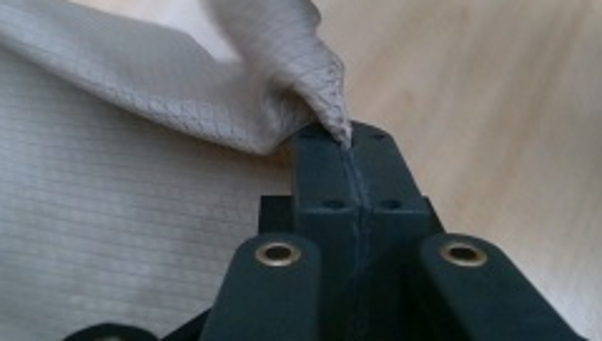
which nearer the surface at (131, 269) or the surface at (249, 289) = The surface at (249, 289)
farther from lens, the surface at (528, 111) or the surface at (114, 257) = The surface at (528, 111)
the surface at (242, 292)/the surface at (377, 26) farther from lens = The surface at (377, 26)
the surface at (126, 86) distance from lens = 15.8 cm
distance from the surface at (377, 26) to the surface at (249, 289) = 15.6 cm
